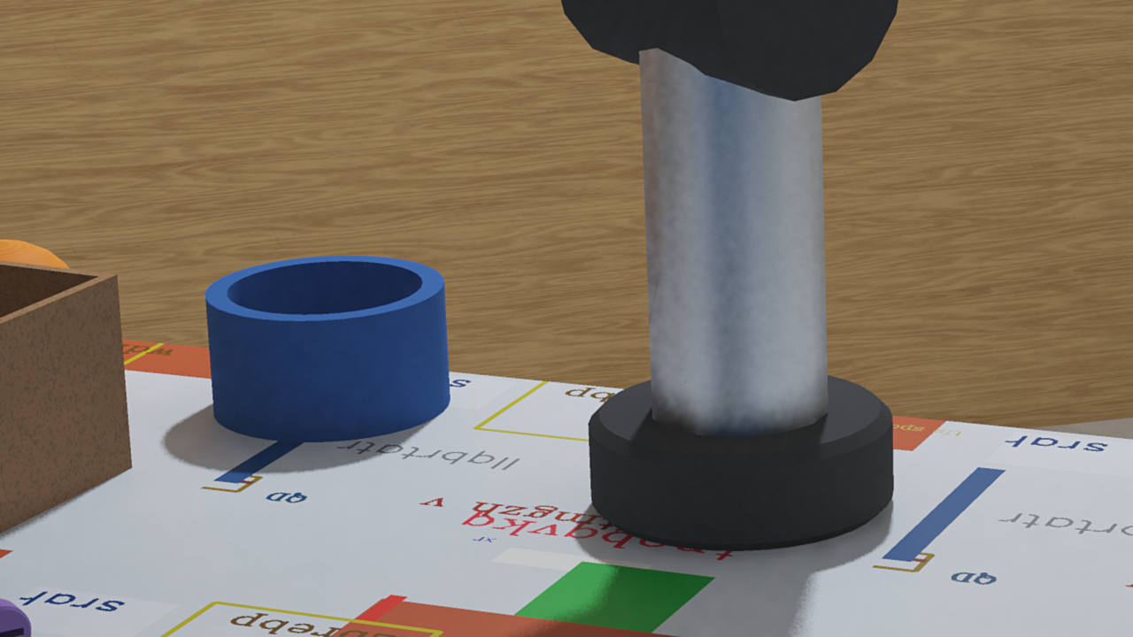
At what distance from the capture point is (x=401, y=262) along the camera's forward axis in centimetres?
143.8

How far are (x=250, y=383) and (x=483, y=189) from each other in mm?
2782

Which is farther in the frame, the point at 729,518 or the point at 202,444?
the point at 202,444

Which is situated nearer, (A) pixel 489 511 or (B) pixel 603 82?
(A) pixel 489 511

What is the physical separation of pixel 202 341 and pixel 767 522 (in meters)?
2.938

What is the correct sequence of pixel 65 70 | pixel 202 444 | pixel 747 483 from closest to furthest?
pixel 747 483 < pixel 202 444 < pixel 65 70

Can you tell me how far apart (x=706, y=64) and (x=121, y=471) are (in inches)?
11.51

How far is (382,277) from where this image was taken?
1.439 metres

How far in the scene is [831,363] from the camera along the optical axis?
4304mm

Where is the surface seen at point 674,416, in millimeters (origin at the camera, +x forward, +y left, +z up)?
(1259, -37, -34)

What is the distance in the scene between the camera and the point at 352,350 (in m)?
1.368

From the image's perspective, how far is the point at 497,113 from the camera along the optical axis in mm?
4135

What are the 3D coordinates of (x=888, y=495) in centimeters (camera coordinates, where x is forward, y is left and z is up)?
(126.9, -11.2, -6.2)

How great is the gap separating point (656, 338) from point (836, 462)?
0.077m

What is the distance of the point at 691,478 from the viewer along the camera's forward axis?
48.58 inches

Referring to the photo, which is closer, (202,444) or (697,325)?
(697,325)

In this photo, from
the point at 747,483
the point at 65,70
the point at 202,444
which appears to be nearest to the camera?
the point at 747,483

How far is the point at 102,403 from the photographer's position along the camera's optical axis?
1.335m

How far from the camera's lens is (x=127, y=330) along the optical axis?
411.1cm

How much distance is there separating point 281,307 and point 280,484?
130 mm

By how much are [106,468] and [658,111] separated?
26.2cm

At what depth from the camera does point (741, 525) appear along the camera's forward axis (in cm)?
123.5

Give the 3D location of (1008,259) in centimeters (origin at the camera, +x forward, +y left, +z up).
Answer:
(431.7, -52.5, 7.0)
